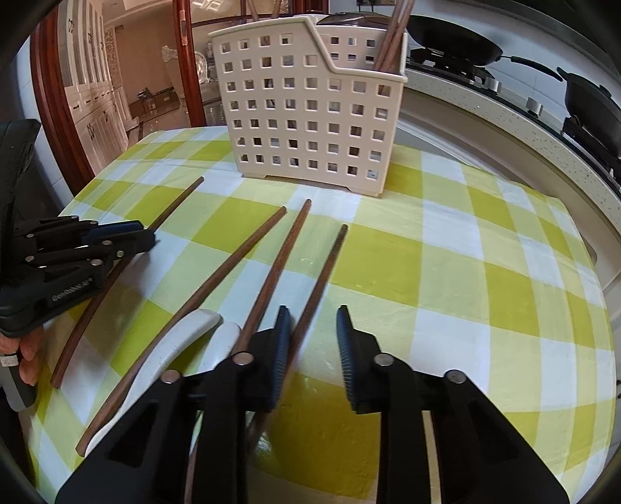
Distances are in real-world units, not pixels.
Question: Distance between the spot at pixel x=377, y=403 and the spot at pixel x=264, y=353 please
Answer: 0.047 metres

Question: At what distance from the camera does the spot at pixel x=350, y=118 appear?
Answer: 0.155 metres

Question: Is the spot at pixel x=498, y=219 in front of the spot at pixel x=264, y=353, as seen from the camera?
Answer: no

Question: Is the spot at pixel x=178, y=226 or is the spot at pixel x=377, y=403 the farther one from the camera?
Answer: the spot at pixel x=178, y=226

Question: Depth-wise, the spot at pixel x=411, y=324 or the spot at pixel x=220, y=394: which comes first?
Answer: the spot at pixel x=220, y=394

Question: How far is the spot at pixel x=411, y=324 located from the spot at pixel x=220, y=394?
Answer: 0.110 metres

